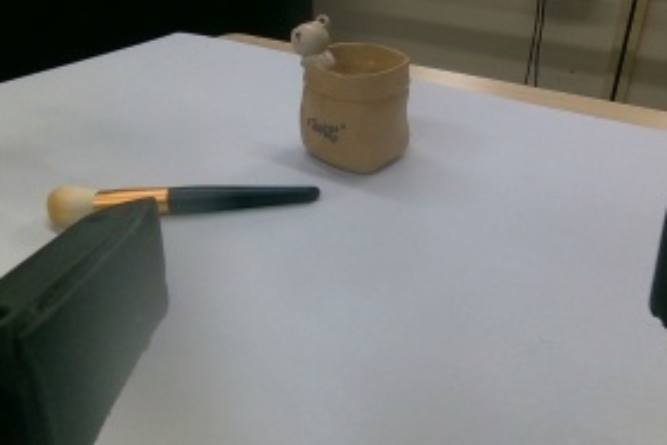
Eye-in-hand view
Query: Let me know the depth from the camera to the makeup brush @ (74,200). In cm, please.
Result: 31.9 centimeters
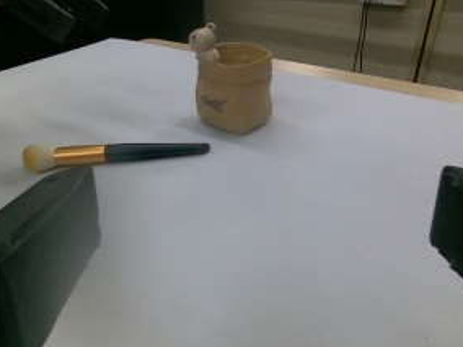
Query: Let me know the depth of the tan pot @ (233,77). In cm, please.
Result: 33.8 centimeters
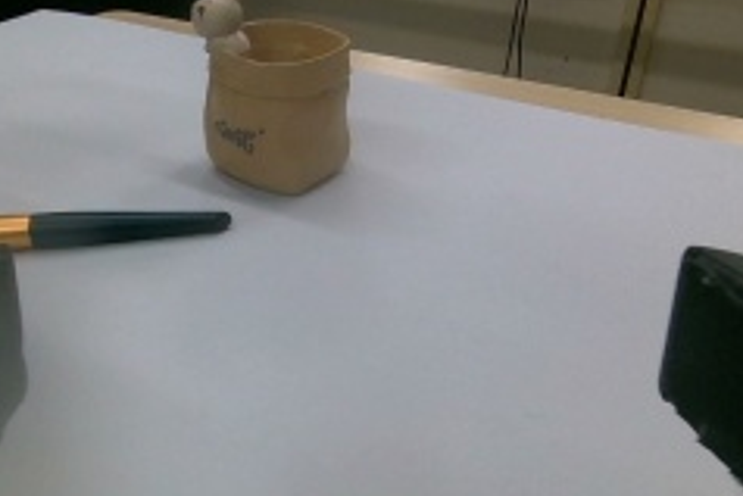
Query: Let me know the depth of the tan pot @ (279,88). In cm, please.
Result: 33.9 centimeters
